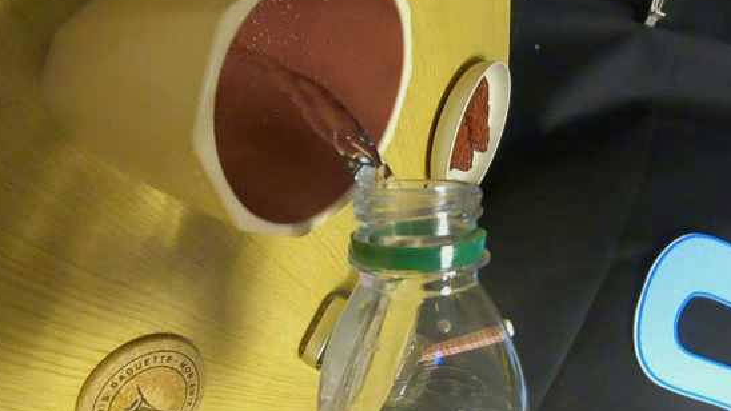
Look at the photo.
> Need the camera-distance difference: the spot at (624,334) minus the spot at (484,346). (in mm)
432mm.
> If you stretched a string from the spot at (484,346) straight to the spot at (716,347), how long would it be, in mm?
654mm.
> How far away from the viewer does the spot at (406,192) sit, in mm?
97mm.
